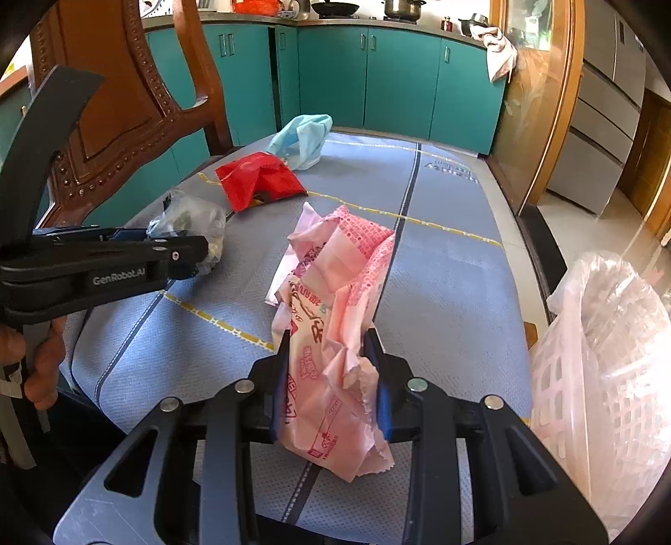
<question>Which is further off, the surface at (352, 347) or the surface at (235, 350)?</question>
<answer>The surface at (235, 350)</answer>
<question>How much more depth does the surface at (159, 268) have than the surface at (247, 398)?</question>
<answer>2.5 cm</answer>
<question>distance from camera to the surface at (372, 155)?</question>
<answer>32.5 cm</answer>
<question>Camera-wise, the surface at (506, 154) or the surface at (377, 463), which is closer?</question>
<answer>The surface at (377, 463)</answer>
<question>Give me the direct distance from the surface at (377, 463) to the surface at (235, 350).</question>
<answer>10.7 cm</answer>
